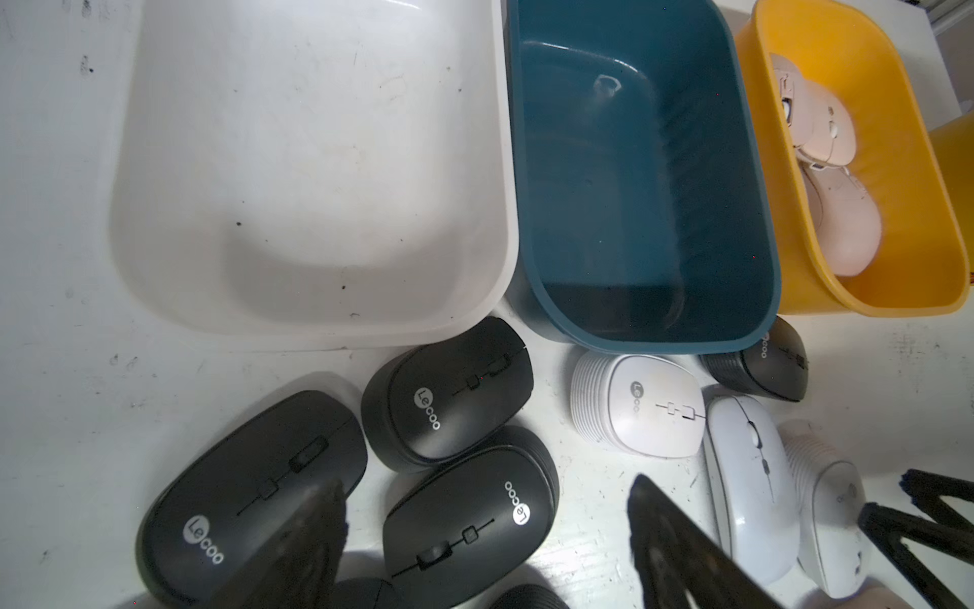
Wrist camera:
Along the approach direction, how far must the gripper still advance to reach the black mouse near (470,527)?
3.9 cm
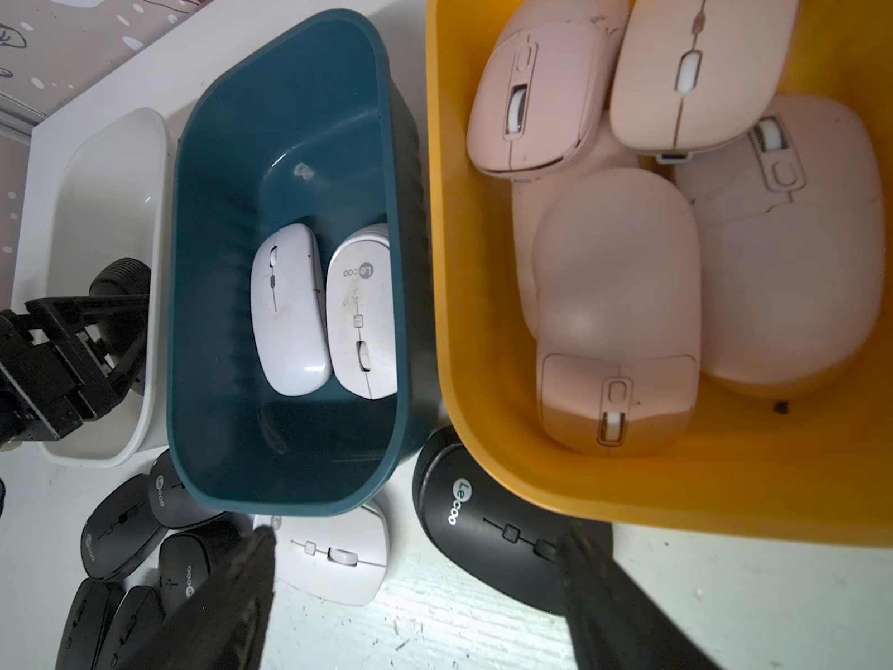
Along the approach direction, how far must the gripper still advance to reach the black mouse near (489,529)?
5.3 cm
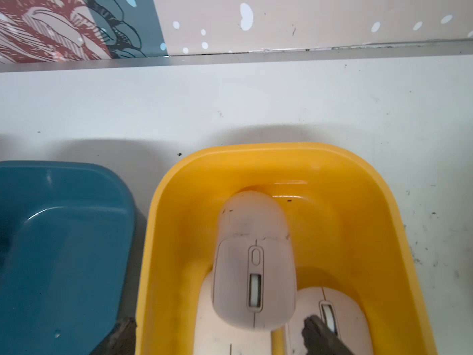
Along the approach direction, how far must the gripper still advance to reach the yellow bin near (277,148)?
10.4 cm
